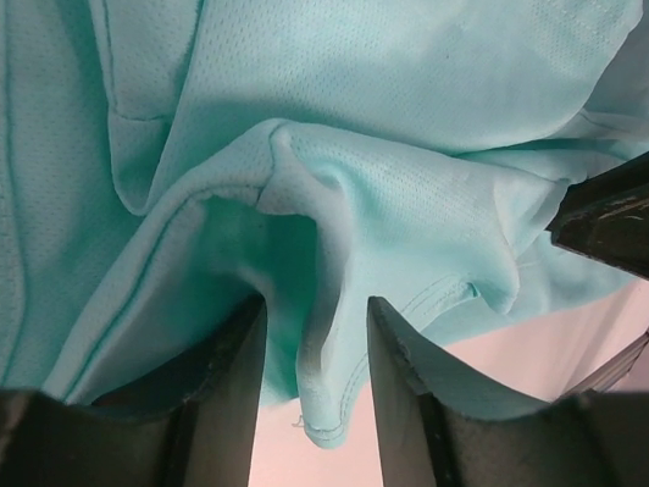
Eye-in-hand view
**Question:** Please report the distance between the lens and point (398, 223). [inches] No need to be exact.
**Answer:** 6 in from the camera.

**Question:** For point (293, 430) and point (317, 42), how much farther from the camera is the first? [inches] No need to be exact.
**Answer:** Roughly 4 in farther from the camera.

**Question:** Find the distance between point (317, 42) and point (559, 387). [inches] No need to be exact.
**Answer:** Around 21 in.

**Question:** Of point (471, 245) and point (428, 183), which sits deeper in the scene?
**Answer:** Point (471, 245) is farther.

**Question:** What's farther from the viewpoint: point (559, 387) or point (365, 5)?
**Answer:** I think point (559, 387).

